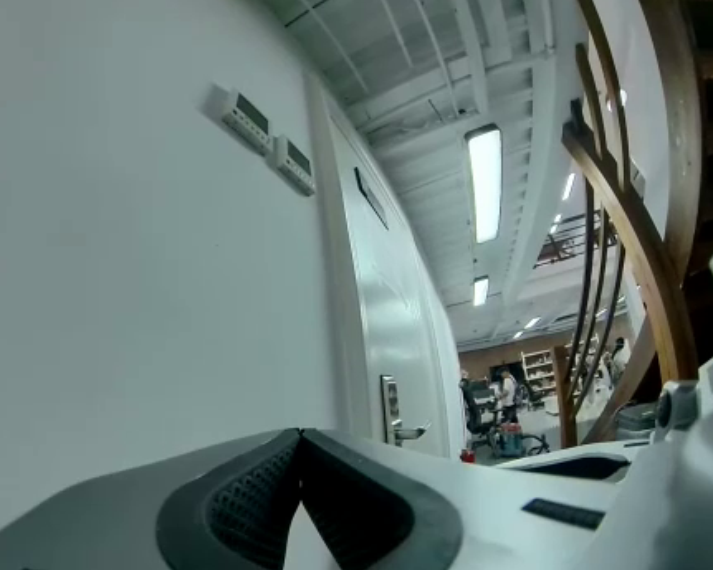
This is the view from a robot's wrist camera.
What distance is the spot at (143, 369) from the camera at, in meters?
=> Around 0.113 meters
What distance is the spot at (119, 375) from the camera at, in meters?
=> Around 0.098 meters
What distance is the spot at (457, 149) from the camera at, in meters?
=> Around 1.816 meters
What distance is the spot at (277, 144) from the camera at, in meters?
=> Around 0.374 meters
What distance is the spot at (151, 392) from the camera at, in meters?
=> Around 0.113 meters
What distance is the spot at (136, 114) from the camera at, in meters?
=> Around 0.148 meters
